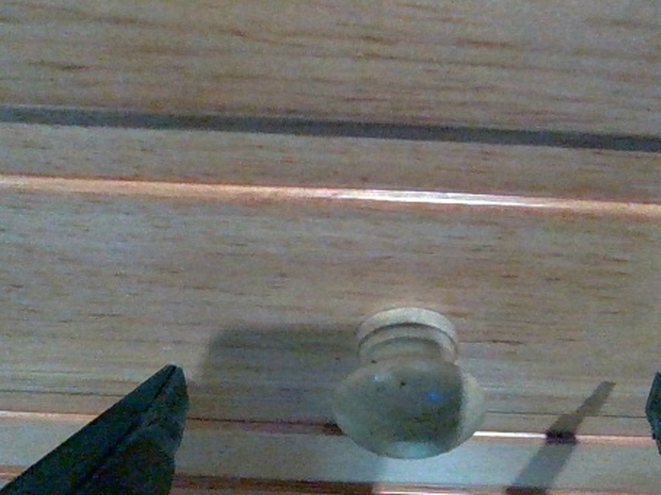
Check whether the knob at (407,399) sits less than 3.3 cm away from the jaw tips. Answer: Yes.
